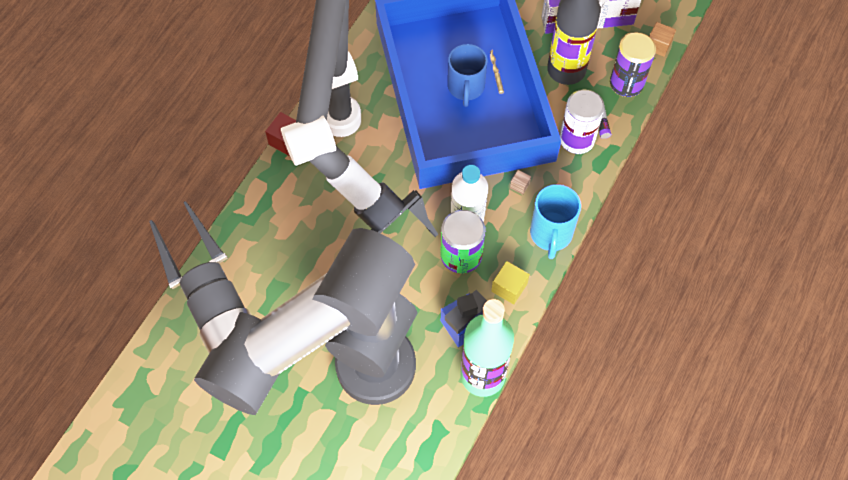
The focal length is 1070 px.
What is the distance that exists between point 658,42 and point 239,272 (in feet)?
2.967

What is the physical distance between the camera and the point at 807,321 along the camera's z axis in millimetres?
2757

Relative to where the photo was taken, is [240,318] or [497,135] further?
[497,135]

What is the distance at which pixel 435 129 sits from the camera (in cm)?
200.5

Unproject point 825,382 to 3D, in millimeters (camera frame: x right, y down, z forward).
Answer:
(1009, 358, 2688)

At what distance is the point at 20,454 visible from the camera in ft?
8.546

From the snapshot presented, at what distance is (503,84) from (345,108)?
0.318m

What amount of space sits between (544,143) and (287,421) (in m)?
0.661

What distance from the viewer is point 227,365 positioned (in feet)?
4.887

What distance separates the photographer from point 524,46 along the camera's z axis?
6.557 ft

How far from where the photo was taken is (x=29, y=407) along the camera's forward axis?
8.711 feet

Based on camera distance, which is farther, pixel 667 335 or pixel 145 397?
pixel 667 335

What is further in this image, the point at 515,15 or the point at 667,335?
the point at 667,335

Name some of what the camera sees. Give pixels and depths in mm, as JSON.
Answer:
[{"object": "bottle", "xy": [469, 191], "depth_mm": 1805}, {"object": "can", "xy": [581, 121], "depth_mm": 1882}]

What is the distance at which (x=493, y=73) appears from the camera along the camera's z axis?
81.05 inches

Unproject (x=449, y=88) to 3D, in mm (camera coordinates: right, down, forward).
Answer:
(48, -288, 2032)

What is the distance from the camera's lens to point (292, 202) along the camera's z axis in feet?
6.371

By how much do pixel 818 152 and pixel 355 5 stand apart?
1393mm
